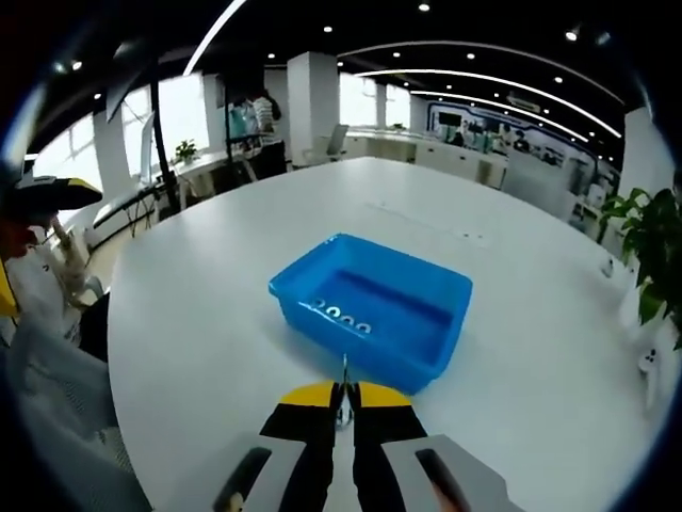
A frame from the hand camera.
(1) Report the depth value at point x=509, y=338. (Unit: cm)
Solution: 19.9 cm.
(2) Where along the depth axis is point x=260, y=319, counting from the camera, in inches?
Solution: 9.2 in.
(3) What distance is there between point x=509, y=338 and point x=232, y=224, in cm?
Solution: 51.6 cm.
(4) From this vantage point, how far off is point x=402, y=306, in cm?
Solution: 24.4 cm.
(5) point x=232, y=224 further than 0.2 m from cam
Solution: Yes.
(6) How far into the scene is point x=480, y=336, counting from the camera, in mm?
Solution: 207 mm.
